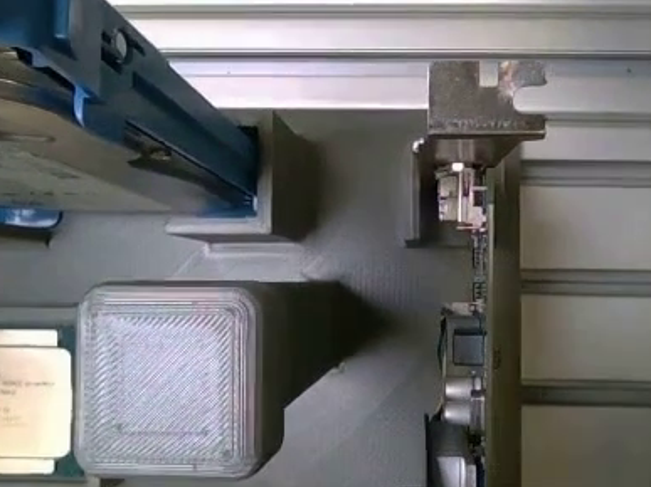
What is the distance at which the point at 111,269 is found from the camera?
0.245m

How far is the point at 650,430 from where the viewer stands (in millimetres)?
217

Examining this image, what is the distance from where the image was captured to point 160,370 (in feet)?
0.311

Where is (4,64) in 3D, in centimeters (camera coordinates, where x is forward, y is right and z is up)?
(10.3, -4.6, 2.6)

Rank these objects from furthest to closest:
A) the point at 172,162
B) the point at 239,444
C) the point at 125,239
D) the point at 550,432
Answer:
the point at 125,239 → the point at 550,432 → the point at 172,162 → the point at 239,444

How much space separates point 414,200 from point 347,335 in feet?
0.201

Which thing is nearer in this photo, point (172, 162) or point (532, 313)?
point (172, 162)

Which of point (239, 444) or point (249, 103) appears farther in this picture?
point (249, 103)

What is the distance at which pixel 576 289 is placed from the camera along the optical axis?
8.86 inches

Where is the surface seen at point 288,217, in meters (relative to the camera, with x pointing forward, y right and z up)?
(0.213, -0.011, 0.008)

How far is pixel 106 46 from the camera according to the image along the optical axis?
11.1cm

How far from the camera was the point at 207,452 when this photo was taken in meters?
0.093

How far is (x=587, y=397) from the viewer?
22.2 centimetres

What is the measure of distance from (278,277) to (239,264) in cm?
1.5

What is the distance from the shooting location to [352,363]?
9.05 inches

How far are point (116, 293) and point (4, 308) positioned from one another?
6.65 inches

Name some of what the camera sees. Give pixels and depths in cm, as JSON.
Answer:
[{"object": "grey printed tray", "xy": [357, 435], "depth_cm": 22.8}, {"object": "hard drive", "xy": [37, 131], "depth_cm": 12.9}]

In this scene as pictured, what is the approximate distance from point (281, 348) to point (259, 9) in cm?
18.1
